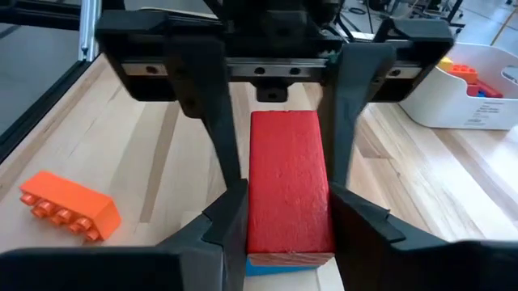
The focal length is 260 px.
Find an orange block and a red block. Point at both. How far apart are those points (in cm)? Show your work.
Orange block: at (74, 206), depth: about 18.0 cm
Red block: at (290, 229), depth: about 8.8 cm
Offset in the image plane: about 14.0 cm
Depth offset = 18.0 - 8.8 = 9.2 cm
Total distance = sqrt(offset in the image plane^2 + depth offset^2) = sqrt(14.0^2 + 9.2^2) = 16.8 cm
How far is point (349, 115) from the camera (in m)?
0.126
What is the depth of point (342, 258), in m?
0.082
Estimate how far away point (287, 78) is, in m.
0.158
